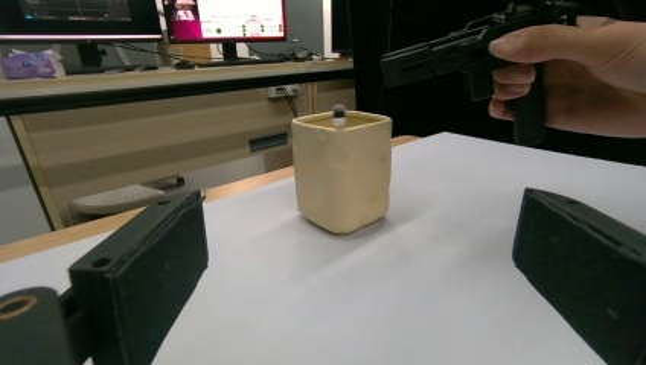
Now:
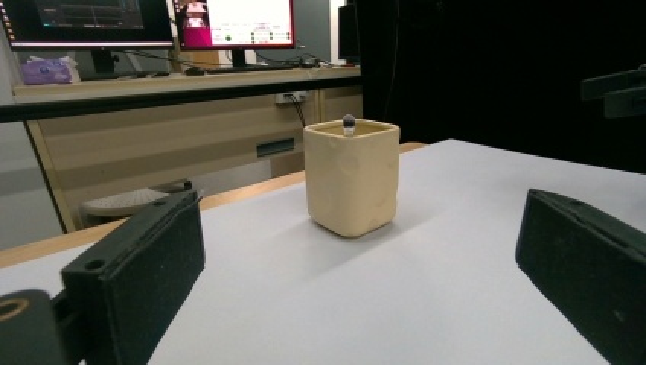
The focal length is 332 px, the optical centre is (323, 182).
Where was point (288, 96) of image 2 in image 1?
[281, 90]
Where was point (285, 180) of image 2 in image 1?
[275, 175]
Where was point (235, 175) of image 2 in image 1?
[228, 171]
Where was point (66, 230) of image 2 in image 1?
[54, 227]
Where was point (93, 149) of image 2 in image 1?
[81, 145]
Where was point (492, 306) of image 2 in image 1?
[490, 305]
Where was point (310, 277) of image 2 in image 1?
[298, 277]
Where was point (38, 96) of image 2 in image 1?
[21, 91]
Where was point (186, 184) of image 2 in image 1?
[179, 180]
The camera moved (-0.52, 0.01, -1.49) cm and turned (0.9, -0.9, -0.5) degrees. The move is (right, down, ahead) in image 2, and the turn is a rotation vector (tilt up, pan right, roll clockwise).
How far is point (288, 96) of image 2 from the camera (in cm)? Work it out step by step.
In image 1: (281, 90)
Lens distortion: small
Without the rotation = (281, 90) rotated by (-0.9, 0.9, 0.5) degrees = (287, 95)
Shift in x = 287 - 288 = -1 px, too small to triangulate
Depth by eye ~ 157.9 cm
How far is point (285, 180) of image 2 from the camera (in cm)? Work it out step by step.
In image 1: (275, 175)
Lens distortion: small
Without the rotation = (275, 175) rotated by (-0.9, 0.9, 0.5) degrees = (280, 180)
Shift in x = 280 - 285 = -5 px, too small to triangulate
Depth by eye ~ 57.8 cm
